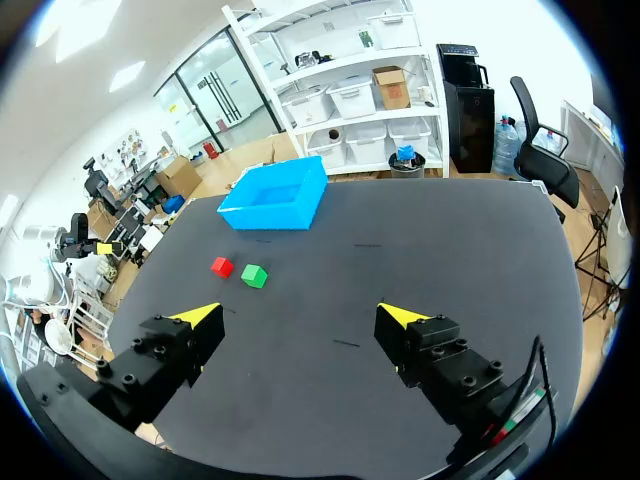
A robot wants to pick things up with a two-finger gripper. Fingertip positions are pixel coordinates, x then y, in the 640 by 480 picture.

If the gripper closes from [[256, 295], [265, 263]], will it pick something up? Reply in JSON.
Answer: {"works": true}

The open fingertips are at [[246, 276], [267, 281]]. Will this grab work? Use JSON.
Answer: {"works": true}

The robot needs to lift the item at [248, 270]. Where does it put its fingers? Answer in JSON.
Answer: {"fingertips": [[239, 281], [276, 274]]}

